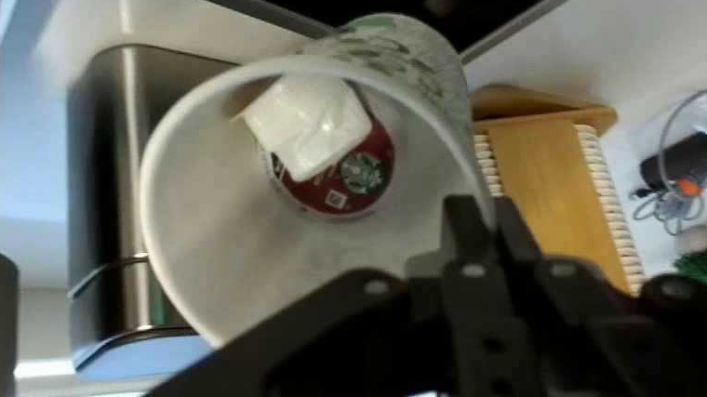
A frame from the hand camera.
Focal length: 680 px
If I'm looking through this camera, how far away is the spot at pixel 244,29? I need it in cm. 51.1cm, roughly.
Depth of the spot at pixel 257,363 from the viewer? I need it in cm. The camera is 10.0cm from the spot at pixel 257,363.
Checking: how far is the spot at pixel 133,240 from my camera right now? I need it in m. Around 0.451m.
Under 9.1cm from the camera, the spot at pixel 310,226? No
